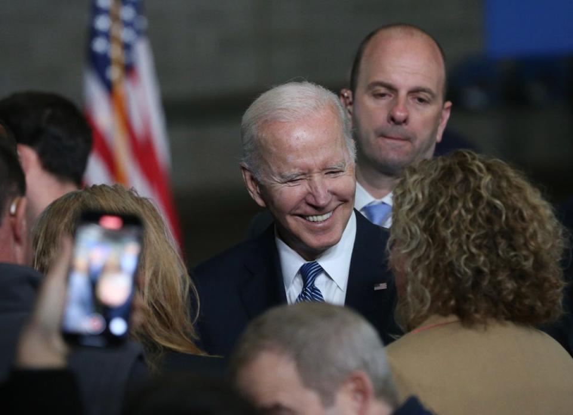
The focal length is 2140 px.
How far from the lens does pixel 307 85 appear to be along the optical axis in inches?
245

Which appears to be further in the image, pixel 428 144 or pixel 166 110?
pixel 166 110

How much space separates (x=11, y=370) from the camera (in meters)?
3.41

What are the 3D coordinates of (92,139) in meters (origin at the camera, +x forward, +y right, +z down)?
(7.86, -0.71, -0.25)

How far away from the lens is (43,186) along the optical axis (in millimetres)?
7355

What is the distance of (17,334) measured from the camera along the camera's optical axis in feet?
13.4

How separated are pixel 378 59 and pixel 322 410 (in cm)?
413

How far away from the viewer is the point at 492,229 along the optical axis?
476 centimetres

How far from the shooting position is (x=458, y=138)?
955cm

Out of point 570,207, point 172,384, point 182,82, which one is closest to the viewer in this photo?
point 172,384

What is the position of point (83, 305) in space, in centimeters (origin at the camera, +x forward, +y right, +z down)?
(329, -31, 15)

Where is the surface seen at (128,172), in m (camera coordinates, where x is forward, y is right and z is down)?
(11.59, -0.86, -0.19)

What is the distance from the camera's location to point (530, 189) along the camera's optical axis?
4891 mm

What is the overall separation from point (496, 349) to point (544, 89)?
24.3m

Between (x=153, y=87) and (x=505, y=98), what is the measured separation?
1655cm

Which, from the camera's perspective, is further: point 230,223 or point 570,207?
point 230,223

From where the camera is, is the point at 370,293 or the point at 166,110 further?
the point at 166,110

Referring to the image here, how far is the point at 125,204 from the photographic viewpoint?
206 inches

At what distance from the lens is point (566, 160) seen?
2920cm

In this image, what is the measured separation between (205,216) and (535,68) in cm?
563

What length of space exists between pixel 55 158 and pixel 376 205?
1.13 metres

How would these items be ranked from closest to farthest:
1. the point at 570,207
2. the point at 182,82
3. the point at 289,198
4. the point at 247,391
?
the point at 247,391
the point at 289,198
the point at 570,207
the point at 182,82

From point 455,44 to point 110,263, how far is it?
2352 centimetres
